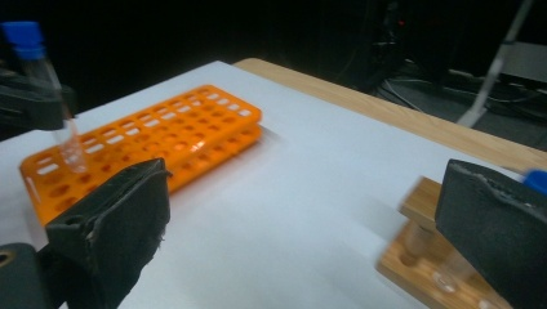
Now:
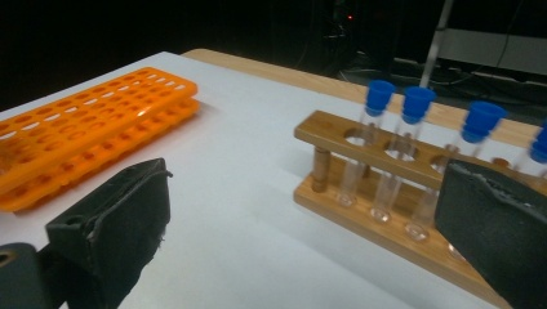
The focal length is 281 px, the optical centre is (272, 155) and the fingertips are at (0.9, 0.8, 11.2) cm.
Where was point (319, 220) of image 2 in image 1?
[408, 301]
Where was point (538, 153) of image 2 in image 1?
out of view
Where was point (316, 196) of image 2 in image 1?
[407, 271]
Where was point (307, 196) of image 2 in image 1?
[395, 269]
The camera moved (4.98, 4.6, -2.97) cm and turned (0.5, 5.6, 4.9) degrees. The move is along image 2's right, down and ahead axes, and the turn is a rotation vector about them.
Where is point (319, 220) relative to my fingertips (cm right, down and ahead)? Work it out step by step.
Match in image 1: (408, 301)
Lens distortion: small
Without the rotation = (408, 301) rotated by (-0.5, -5.6, -4.9) degrees = (387, 287)
Disparity in x = 387 - 319 = 68 px
Pixels from centre = 387 - 272 = 115 px
Depth = (focal length * move right - pixels from centre * move ahead) / disparity = (281 * 4.98 - 115 * (-2.97)) / 68 = (1399.38 - (-341.55)) / 68 = 1740.93 / 68 = 25.6 cm
Right of the camera = (x - centre x) * depth / focal length = (319 - 272) * 25.6 / 281 = 4.3 cm
Down from the camera = (y - centre y) * depth / focal length = (220 - 155) * 25.6 / 281 = 5.9 cm
Offset = (right, down, depth) - fingertips = (4.3, 5.9, 25.6) - (0.9, 0.8, 11.2) = (3.4, 5.1, 14.4) cm
Between the fingers? no
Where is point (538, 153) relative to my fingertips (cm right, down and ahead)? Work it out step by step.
Match in image 1: out of view, so can't triangulate
Estimated depth: about 14.1 cm
Right of the camera: about 13.5 cm
Down from the camera: about -0.1 cm
Offset = (right, down, depth) - fingertips = (13.5, -0.1, 14.1) - (0.9, 0.8, 11.2) = (12.6, -0.9, 2.9) cm
Between the fingers? no
